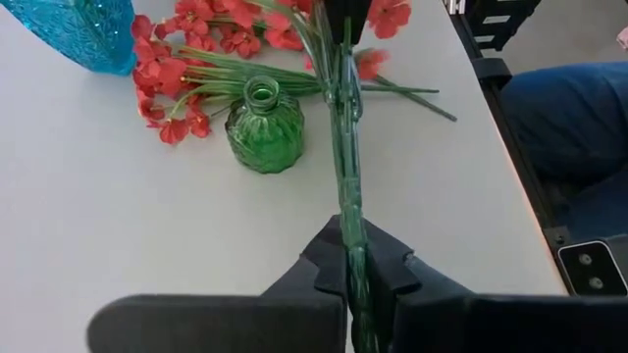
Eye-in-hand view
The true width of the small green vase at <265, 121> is 7 cm.
